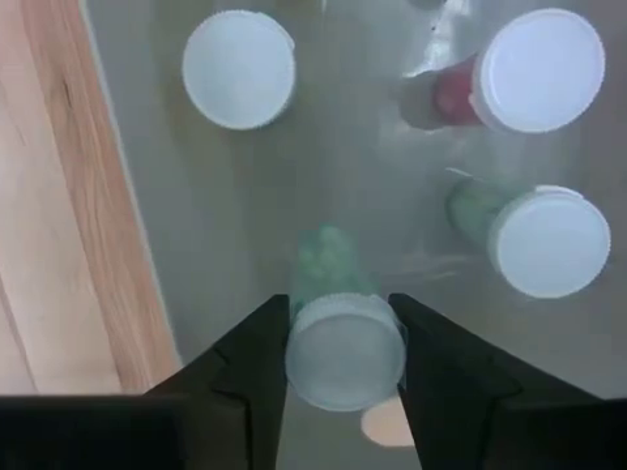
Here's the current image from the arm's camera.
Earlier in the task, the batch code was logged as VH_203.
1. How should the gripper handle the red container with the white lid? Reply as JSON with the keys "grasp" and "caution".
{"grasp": "close the fingers gently on opposite sides of it", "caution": "avoid knocking the nearby containers or squeezing too hard"}
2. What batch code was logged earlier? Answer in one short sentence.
The batch code logged earlier was VH_203.
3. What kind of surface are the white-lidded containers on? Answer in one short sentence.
They are on a smooth, slightly shiny grey surface.
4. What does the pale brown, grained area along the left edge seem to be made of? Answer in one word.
Wood
5. Check whether the distance from the camera to the green-tinted bottle @ (342, 342) is below 7 cm. Answer yes or no.
no
